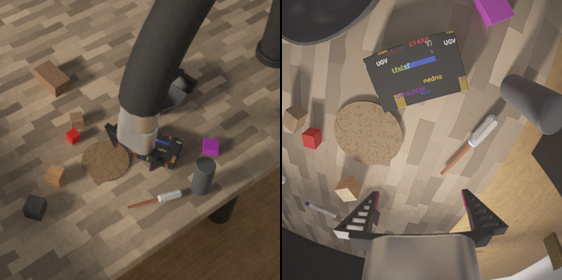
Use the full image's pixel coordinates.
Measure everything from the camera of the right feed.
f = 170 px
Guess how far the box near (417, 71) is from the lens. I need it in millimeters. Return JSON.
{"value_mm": 151}
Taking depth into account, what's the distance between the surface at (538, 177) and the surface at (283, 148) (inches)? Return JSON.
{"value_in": 71.0}
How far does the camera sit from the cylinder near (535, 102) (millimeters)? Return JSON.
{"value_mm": 116}
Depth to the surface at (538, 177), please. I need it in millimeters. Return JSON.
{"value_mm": 1352}
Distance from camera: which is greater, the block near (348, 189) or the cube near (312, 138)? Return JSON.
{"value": "block"}
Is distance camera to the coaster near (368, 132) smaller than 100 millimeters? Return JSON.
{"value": false}
